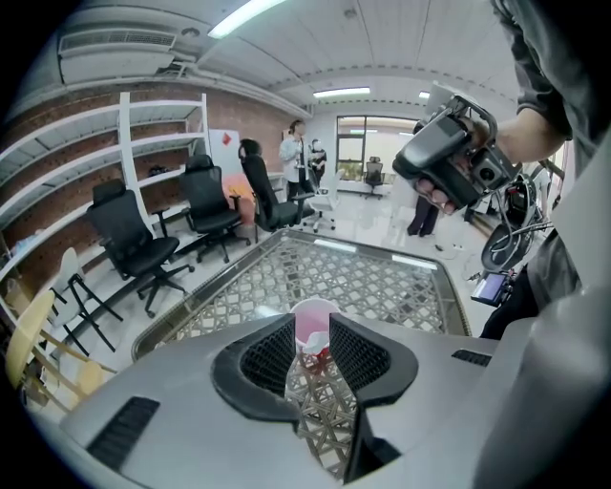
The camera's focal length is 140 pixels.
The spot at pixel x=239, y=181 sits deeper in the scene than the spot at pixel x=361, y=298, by 1.46 meters.
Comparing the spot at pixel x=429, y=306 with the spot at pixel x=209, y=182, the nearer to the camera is the spot at pixel x=429, y=306.
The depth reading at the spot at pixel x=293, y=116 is 3.56 meters.
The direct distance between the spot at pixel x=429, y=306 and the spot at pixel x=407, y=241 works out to 1.97 meters.
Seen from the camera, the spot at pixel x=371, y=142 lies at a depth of 3.78 meters.
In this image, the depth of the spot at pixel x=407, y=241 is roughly 1.89 meters.
